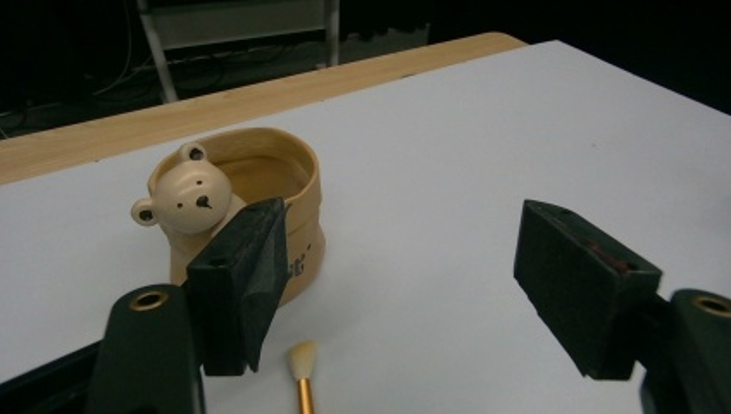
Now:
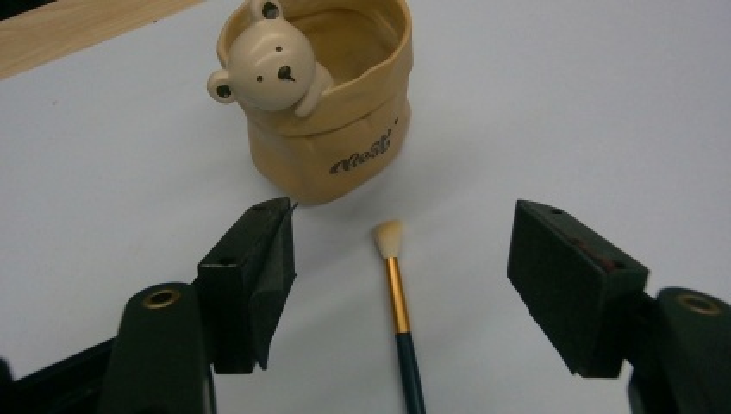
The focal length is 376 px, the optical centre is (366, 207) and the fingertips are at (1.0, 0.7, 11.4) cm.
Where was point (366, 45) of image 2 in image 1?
[286, 184]
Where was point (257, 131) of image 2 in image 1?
[177, 255]
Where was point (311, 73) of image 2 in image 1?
[227, 202]
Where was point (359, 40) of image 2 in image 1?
[280, 180]
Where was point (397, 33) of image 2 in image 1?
[308, 174]
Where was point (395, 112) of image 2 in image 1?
[308, 239]
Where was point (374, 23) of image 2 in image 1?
[292, 168]
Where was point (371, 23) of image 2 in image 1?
[289, 168]
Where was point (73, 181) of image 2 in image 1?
out of view
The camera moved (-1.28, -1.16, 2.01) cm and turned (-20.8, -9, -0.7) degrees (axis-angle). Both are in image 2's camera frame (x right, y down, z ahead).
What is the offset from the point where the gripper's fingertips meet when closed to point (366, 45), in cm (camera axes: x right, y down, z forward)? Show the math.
Same point in image 1: (286, 184)
Lens distortion: small
With the camera's turn undone = (286, 184) rotated by (20.8, 9, 0.7) degrees = (343, 38)
Disparity in x = 343 - 366 = -23 px
Pixels from centre = 343 - 366 = -23 px
Depth = (focal length * move right - pixels from centre * move ahead) / disparity = (376 * (-1.28) - (-23) * 2.01) / (-23) = (-481.28 - (-46.23)) / (-23) = -435.05 / (-23) = 18.9 cm
Right of the camera = (x - centre x) * depth / focal length = (366 - 366) * 18.9 / 376 = 0.0 cm
Down from the camera = (y - centre y) * depth / focal length = (45 - 207) * 18.9 / 376 = -8.1 cm
From the fingertips = (right, down, depth) - fingertips = (0.0, -8.1, 18.9) - (1.0, 0.7, 11.4) = (-1.0, -8.8, 7.5) cm
Between the fingers? no
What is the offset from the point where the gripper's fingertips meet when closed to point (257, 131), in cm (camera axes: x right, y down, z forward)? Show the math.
Same point in image 1: (177, 255)
Lens distortion: small
With the camera's turn undone = (177, 255) rotated by (20.8, 9, 0.7) degrees = (244, 116)
Disparity in y = 116 - 131 = -15 px
Pixels from centre = 116 - 207 = -91 px
Depth = (focal length * move down - pixels from centre * move ahead) / disparity = (376 * (-1.16) - (-91) * 2.01) / (-15) = (-436.16 - (-182.91)) / (-15) = -253.25 / (-15) = 16.9 cm
Right of the camera = (x - centre x) * depth / focal length = (257 - 366) * 16.9 / 376 = -4.9 cm
Down from the camera = (y - centre y) * depth / focal length = (131 - 207) * 16.9 / 376 = -3.4 cm
From the fingertips = (right, down, depth) - fingertips = (-4.9, -3.4, 16.9) - (1.0, 0.7, 11.4) = (-5.9, -4.1, 5.5) cm
Between the fingers? no
